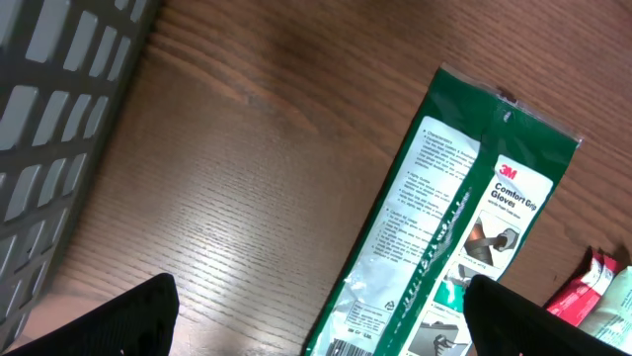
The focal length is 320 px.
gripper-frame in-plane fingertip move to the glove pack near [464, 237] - right 11.8 cm, then down 8.4 cm
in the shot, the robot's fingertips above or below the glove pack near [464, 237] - below
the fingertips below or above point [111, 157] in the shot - below
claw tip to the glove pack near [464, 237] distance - 20.2 cm
